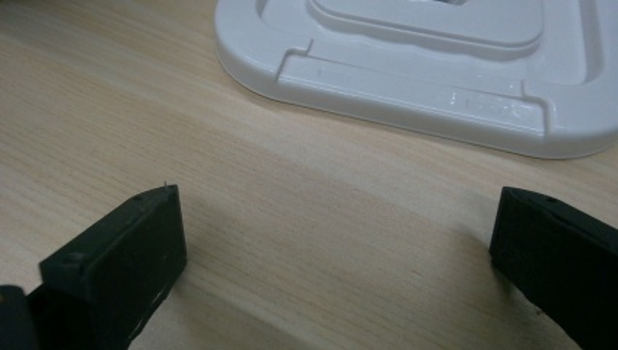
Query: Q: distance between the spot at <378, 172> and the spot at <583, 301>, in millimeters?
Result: roughly 61 mm
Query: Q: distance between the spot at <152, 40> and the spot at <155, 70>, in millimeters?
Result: roughly 19 mm
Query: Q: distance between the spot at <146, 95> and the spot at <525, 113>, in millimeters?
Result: roughly 139 mm
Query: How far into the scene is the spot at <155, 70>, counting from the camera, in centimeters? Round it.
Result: roughly 13 cm
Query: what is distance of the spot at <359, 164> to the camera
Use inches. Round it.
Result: roughly 4 in
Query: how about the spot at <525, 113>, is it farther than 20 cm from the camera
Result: no
